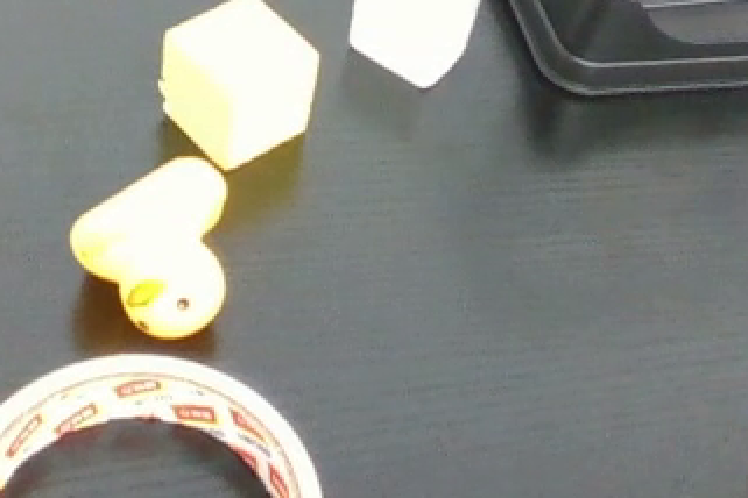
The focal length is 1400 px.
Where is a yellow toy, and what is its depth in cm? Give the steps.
Position in the image: (138, 238)
Edge pixels: (130, 187), (212, 320)
Apparent size = √((212 − 130)² + (320 − 187)²) = 156 px
Real size ≈ 4.5 cm
Depth = focal length × real size / apparent size = 1400 × 4.5 / 156 = 40.4 cm
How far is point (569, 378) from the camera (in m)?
0.418
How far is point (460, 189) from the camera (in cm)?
46.9
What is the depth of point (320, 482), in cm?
38.3
